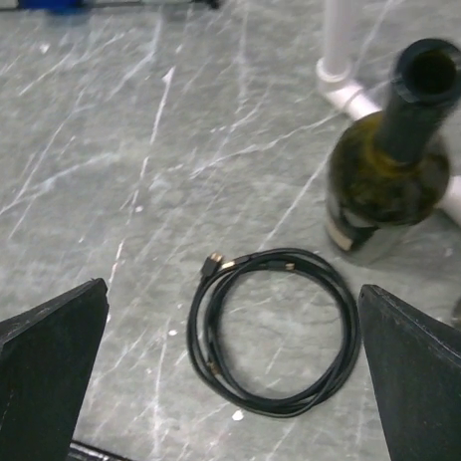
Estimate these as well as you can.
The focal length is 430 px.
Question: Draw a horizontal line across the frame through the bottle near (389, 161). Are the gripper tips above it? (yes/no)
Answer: No

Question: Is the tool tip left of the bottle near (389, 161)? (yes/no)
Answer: Yes

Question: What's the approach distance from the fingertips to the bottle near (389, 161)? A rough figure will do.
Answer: 9 centimetres

